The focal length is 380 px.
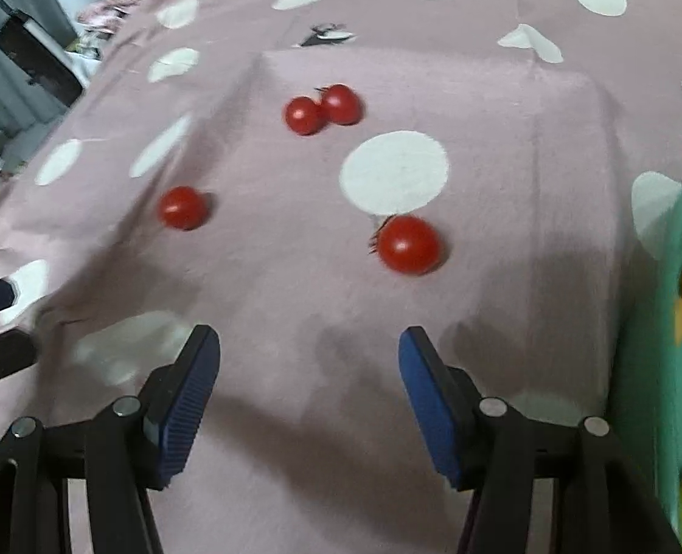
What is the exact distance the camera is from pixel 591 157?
162 millimetres

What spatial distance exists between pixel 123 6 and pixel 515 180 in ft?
2.469

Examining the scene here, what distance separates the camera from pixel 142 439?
68 millimetres

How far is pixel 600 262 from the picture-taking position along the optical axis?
13.4 centimetres

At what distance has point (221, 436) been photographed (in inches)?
5.36

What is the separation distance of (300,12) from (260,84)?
0.193 m

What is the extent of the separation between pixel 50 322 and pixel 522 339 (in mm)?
254

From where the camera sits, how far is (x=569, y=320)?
13.2 cm

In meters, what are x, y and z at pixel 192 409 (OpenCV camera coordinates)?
(-0.038, 0.035, 0.087)

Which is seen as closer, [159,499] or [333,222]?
[159,499]

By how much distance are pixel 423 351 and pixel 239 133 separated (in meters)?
0.228

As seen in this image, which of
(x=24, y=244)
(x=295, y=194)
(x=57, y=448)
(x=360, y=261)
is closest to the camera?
(x=57, y=448)

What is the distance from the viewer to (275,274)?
205 millimetres

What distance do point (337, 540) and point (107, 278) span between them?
20.2cm

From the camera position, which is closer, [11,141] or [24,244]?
[24,244]

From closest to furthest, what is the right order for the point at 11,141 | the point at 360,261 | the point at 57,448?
the point at 57,448 → the point at 360,261 → the point at 11,141

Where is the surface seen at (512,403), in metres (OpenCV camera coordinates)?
(0.067, 0.050, 0.129)

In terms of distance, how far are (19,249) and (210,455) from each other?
0.315 m

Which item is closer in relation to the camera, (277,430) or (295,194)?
(277,430)

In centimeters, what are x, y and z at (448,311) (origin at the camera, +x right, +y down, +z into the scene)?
(5.0, 1.7, 16.8)

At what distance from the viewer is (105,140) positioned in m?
0.319

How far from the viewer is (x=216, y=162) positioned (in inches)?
9.97

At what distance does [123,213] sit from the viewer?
216 millimetres
